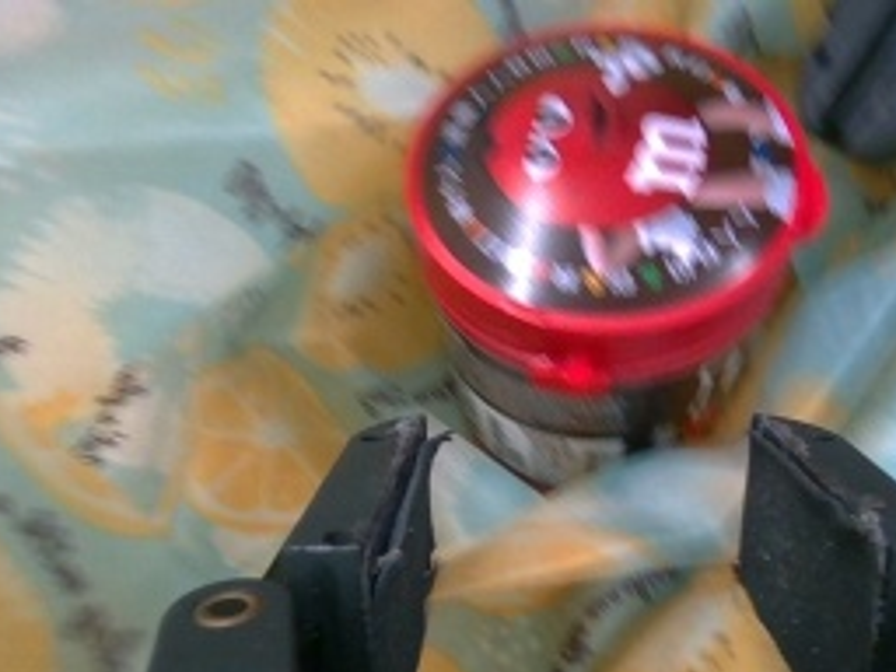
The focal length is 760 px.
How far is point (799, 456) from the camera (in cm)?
8.7
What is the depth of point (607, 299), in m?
0.111
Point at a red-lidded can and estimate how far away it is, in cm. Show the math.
Position in the image: (617, 201)
Edge pixels: (434, 289), (819, 185)
Size in the image = √((819 − 434)² + (289 − 185)²) = 399 px
Physical size ≈ 6.3 cm
Distance from the camera = focal length × physical size ÷ size in the image = 760 × 6.3 ÷ 399 = 12.0 cm
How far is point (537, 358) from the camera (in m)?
0.119
